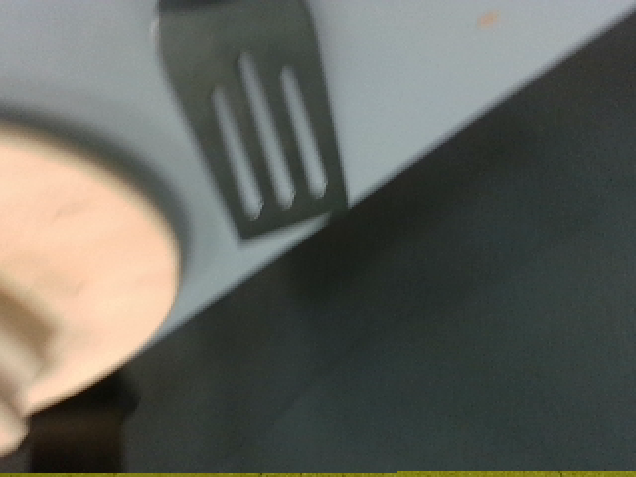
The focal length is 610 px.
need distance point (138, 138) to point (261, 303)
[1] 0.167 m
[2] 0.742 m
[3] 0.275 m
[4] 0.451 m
3

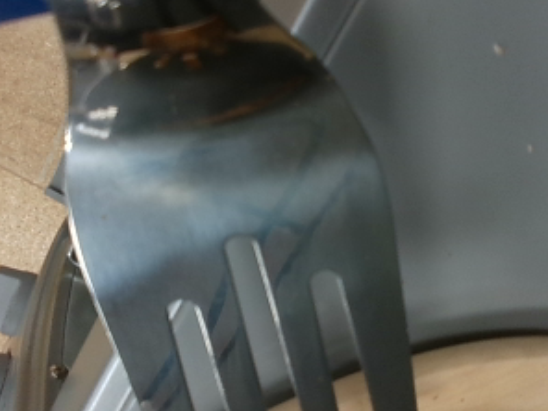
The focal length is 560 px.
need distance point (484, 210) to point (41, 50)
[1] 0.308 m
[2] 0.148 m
1

